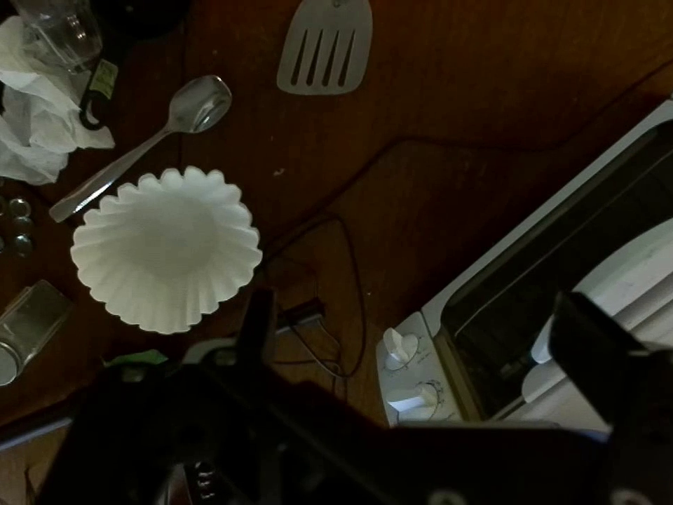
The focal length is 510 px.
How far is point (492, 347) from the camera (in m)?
0.469
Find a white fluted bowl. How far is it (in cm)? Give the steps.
Pixel: (166, 254)
Edges: (95, 298), (240, 197)
Span in the image = √((240 − 95)² + (298 − 197)²) = 177 px
Physical span ≈ 15.5 cm
Depth = focal length × physical span ÷ span in the image = 510 × 15.5 ÷ 177 = 44.7 cm
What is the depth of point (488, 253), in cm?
48.3
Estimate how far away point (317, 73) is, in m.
0.414
